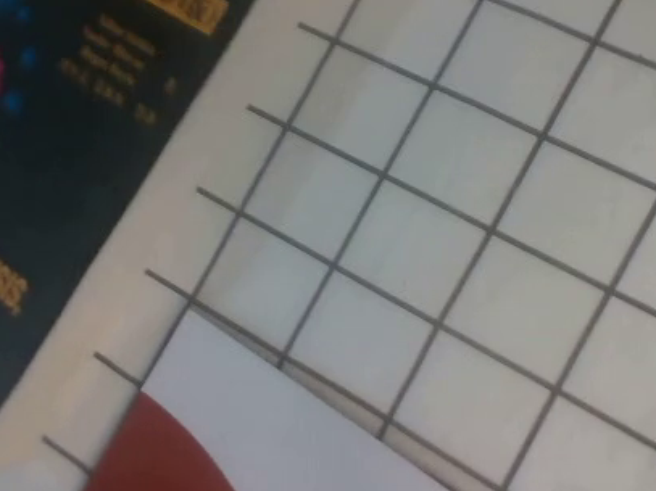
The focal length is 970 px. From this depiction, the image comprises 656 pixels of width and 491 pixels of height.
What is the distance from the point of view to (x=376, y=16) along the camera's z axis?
0.396m

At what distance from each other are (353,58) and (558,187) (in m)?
0.102

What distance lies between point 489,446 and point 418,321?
5.3 centimetres

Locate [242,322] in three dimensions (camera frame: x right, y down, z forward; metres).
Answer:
(-0.034, 0.031, 0.392)

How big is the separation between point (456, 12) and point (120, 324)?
18.8 cm

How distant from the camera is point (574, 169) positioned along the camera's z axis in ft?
1.159

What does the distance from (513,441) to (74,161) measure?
0.204 metres

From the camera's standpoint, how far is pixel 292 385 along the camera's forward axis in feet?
1.231

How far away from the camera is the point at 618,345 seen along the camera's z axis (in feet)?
1.102

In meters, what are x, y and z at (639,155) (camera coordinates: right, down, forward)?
(0.112, -0.033, 0.346)

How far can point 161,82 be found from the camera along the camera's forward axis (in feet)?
1.275

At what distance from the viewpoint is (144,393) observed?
1.310ft

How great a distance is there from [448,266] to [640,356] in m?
0.076

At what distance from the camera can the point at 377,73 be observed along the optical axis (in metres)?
0.391

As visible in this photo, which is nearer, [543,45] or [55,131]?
[543,45]

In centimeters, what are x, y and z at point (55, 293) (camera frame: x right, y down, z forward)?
(-10.6, 1.9, 39.0)

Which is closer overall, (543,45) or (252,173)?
(543,45)

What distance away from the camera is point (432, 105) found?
0.379 meters

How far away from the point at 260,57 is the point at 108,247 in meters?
0.098

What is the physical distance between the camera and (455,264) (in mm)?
363
